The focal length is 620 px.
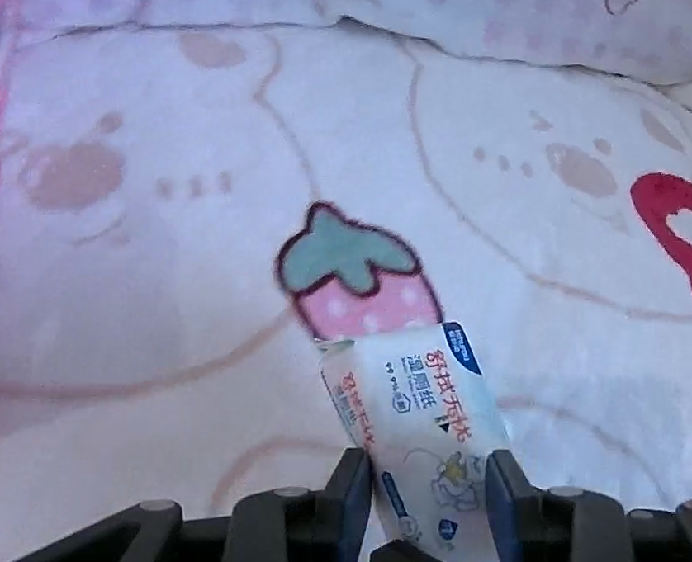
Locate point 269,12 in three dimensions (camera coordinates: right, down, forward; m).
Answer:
(-0.044, -0.143, 0.307)

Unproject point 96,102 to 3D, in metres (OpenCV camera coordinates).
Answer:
(-0.118, -0.083, 0.263)

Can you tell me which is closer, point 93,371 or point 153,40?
point 93,371

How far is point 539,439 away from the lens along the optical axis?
9.21 inches

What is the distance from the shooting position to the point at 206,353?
0.728 feet

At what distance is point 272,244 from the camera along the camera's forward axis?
25.2 cm

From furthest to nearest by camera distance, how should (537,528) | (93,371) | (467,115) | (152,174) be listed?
(467,115), (152,174), (93,371), (537,528)

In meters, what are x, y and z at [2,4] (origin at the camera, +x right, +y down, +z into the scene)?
(-0.150, -0.119, 0.215)

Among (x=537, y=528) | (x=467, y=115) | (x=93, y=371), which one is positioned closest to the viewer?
(x=537, y=528)

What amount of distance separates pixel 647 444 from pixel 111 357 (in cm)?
22.8

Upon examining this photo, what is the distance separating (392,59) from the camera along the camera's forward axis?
329 millimetres

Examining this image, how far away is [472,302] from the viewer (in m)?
0.262

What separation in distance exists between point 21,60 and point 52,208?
3.58 inches

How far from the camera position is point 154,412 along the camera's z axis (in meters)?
0.206

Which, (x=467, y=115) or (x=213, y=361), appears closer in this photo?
(x=213, y=361)

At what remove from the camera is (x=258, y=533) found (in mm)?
86

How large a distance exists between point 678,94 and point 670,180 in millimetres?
110

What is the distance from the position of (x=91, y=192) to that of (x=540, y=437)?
0.692ft

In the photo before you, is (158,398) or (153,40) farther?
(153,40)

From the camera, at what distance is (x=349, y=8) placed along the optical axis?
31.3cm

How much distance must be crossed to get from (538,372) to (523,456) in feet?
0.132

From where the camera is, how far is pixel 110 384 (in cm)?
20.6

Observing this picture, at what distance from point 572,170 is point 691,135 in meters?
0.143
